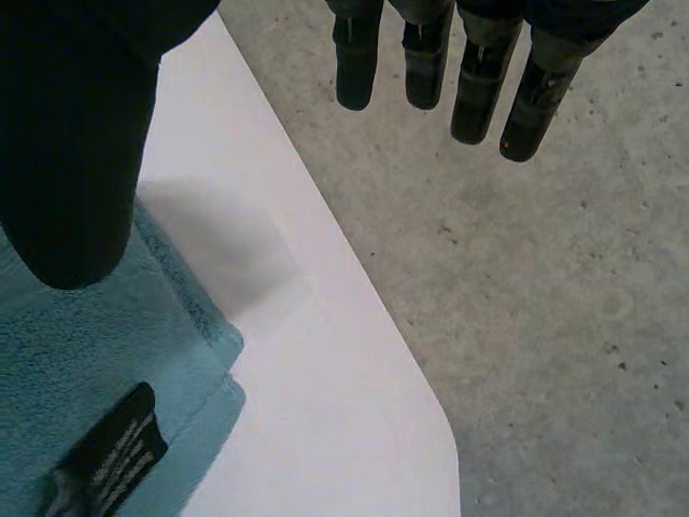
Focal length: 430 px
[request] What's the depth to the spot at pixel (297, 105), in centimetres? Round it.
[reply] 50 cm.
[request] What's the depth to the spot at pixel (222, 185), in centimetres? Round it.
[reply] 31 cm.
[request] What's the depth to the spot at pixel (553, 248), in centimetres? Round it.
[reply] 47 cm.
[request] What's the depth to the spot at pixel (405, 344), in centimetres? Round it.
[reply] 52 cm.
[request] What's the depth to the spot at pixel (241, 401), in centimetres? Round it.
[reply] 20 cm.
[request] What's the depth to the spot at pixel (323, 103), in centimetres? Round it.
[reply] 49 cm.
